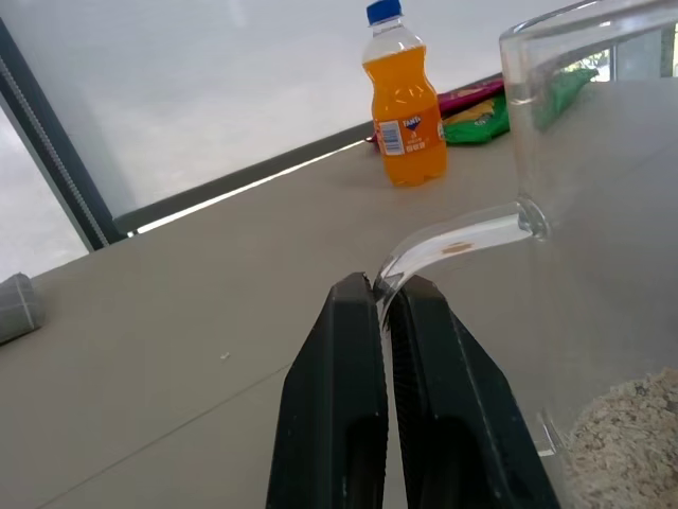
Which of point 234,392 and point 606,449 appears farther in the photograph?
point 234,392

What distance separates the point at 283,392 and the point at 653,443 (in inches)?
4.18

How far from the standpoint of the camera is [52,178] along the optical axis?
60.9 centimetres

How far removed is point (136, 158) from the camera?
2.110 feet

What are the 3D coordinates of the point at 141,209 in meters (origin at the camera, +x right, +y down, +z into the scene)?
(-0.311, -0.072, 0.654)

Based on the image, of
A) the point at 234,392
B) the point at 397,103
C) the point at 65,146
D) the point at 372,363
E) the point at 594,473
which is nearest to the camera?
the point at 372,363

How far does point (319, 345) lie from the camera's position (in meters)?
0.07

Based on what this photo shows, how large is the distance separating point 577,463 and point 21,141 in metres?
0.74

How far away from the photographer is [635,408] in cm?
12.0

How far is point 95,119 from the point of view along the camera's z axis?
610mm

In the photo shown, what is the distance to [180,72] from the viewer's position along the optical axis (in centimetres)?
63.6

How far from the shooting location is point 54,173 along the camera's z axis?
1.987 feet

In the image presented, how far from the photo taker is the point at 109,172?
0.63m

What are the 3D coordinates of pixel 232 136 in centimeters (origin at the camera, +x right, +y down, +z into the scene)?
(-17.6, -19.6, 68.7)

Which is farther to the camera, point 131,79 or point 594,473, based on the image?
point 131,79

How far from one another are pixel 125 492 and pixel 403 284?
150 millimetres

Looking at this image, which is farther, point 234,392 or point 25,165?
point 25,165

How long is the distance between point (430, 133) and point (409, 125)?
2.1 centimetres

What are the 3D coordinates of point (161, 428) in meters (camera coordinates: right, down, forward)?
(-0.081, 0.079, 0.189)

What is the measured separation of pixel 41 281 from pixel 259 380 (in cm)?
38.7

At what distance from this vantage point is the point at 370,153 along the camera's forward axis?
0.56 metres

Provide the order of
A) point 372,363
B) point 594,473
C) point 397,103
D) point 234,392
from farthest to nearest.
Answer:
1. point 397,103
2. point 234,392
3. point 594,473
4. point 372,363

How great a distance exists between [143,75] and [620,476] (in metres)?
0.71
